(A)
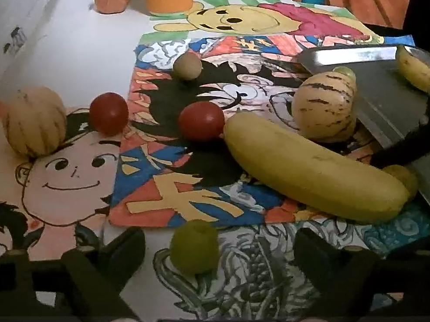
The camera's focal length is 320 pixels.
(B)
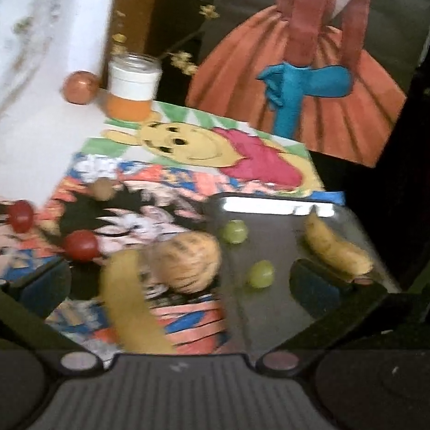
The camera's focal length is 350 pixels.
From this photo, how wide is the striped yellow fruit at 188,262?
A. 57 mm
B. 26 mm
A
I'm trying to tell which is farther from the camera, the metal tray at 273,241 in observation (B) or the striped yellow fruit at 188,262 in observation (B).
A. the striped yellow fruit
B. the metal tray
B
